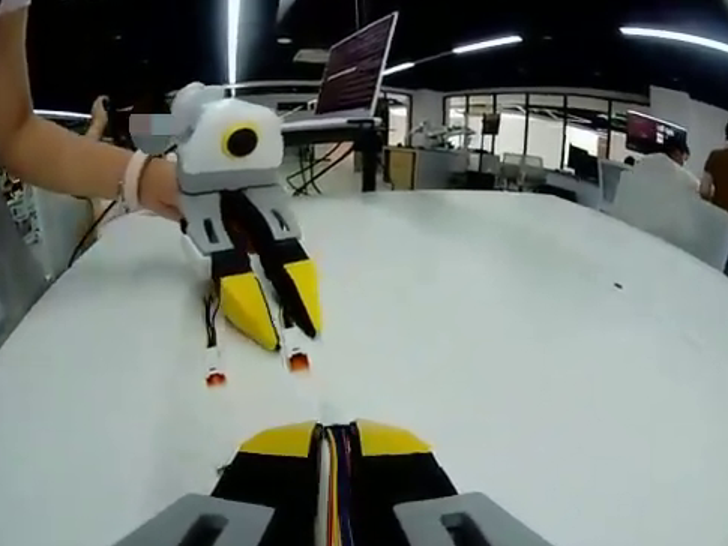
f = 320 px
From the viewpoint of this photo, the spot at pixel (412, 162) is 165.5 inches away.
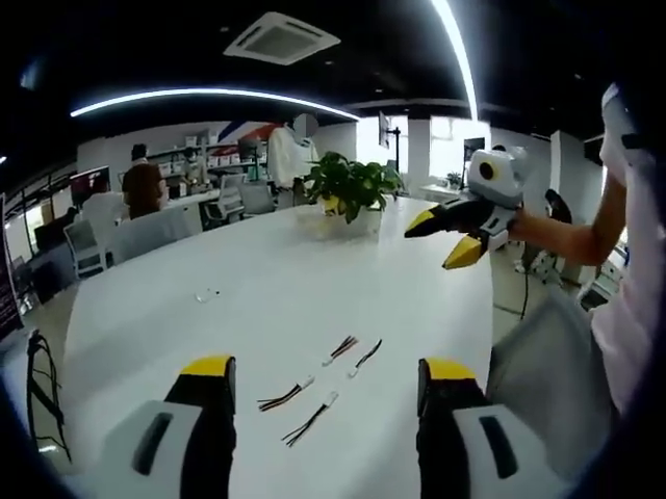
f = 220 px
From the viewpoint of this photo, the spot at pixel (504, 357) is 10.2 inches away.
